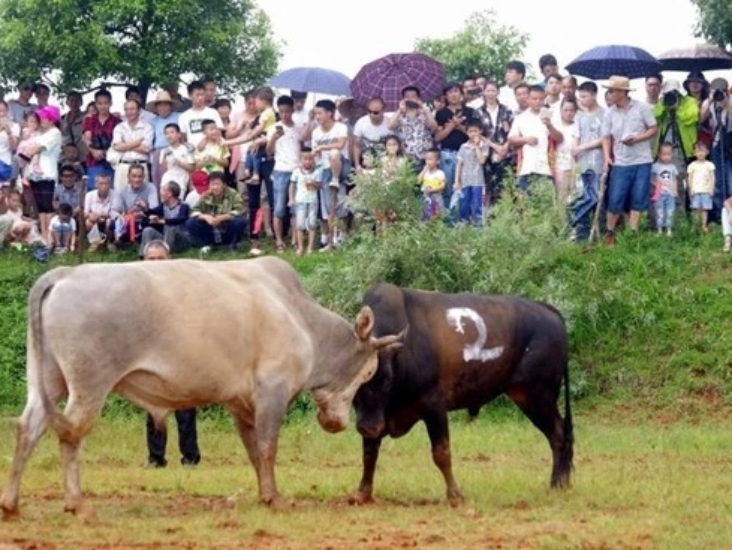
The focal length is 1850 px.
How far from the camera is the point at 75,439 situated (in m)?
13.2

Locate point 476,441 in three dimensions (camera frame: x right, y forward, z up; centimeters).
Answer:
(116, 1927, -173)

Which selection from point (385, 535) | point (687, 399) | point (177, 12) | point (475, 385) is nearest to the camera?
point (385, 535)

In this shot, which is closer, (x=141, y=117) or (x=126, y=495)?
(x=126, y=495)

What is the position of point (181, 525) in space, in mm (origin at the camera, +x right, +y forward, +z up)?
(-1298, 13011, -1762)

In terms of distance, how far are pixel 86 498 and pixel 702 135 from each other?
1218cm

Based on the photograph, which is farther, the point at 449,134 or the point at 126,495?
the point at 449,134

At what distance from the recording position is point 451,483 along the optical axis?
47.8 feet

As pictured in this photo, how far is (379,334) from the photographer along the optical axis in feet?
48.7

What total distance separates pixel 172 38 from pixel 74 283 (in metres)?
19.4

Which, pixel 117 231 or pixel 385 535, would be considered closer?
pixel 385 535

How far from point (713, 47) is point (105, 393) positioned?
46.4ft

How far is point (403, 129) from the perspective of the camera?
24.1m

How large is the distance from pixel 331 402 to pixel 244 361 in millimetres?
1059

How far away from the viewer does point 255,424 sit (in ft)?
46.7

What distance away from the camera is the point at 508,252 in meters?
22.0

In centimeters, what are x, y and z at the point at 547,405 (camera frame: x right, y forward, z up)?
(154, 1565, -110)

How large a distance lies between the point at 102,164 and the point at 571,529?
13151mm

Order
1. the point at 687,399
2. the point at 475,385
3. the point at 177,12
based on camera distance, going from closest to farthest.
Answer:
the point at 475,385, the point at 687,399, the point at 177,12

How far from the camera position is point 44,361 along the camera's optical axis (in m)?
13.2

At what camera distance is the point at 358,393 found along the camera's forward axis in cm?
1477

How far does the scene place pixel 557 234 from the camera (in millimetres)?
22498

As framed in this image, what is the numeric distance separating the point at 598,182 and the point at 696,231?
148 centimetres
